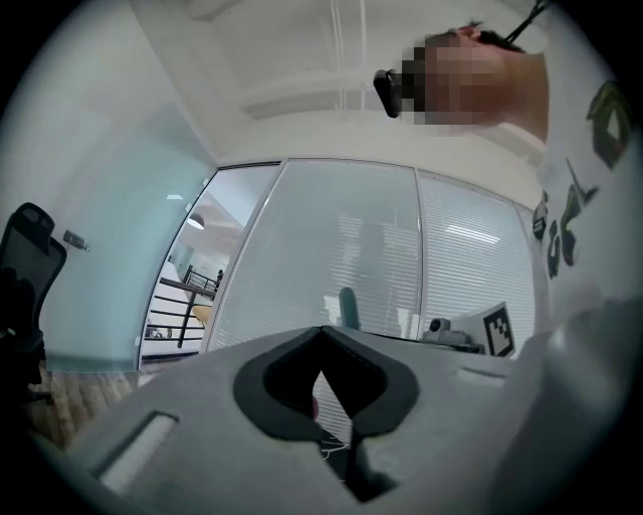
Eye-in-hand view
Prompt: Which is at less depth: the point at column 220, row 188 or the point at column 350, row 177? Tell me briefly.
Response: The point at column 350, row 177, I think.

Prompt: Along the viewing direction, how far away is the point at column 419, row 181? Tell me briefly.
Response: About 98.3 cm.

Prompt: The point at column 304, row 244 and the point at column 350, row 177: distance? Tell me briefly.
Response: roughly 63.5 cm

Prompt: What's the z-distance of the point at column 234, row 207 from the camera? Tell me briefly.
Response: Roughly 204.0 cm from the viewpoint.

